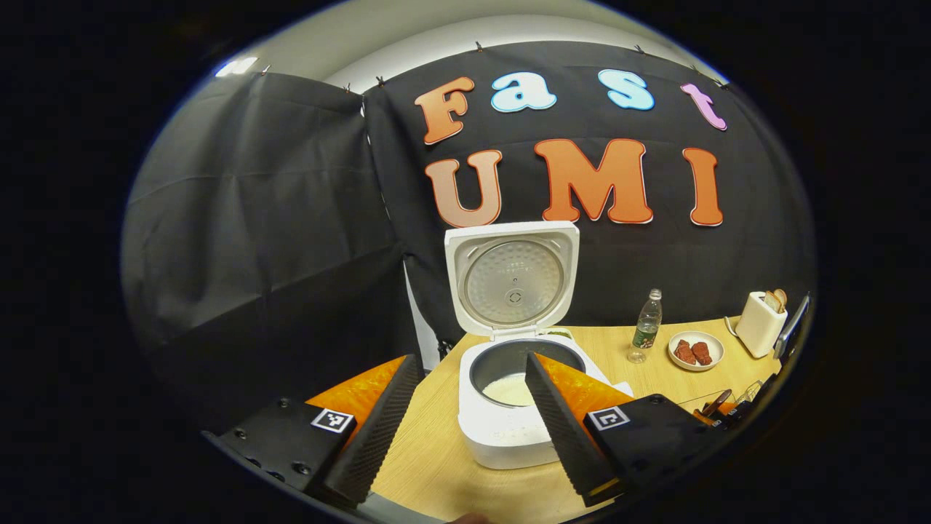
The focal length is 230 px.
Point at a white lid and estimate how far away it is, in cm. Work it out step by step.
Position in the image: (512, 260)
Opposite edges: (450, 283), (576, 273)
Span in the image = sqrt((576 - 450)^2 + (283 - 273)^2) = 126 px
Physical span ≈ 24.4 cm
Distance = focal length * physical span / span in the image = 230 * 24.4 / 126 = 44.5 cm
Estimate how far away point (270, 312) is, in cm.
45.9
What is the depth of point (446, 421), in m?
0.42
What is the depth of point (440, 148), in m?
0.85
